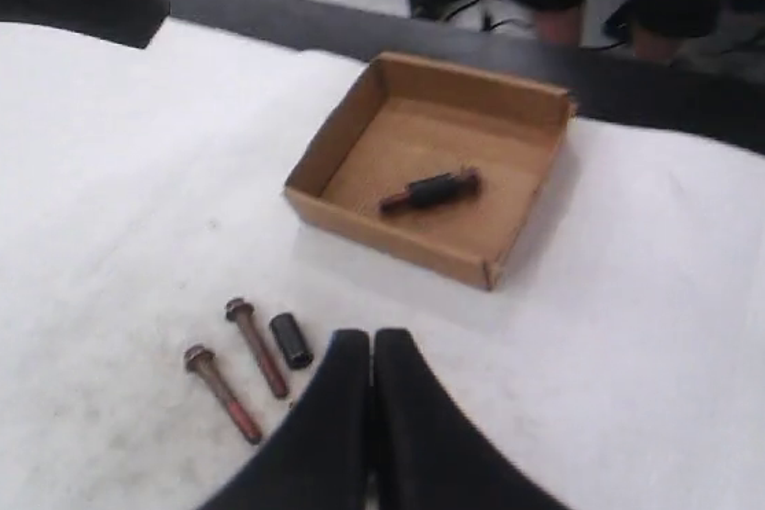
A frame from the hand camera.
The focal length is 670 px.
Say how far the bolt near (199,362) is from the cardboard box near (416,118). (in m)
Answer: 0.244
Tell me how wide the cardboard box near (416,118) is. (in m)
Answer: 0.161
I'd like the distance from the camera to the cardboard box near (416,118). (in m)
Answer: 0.535
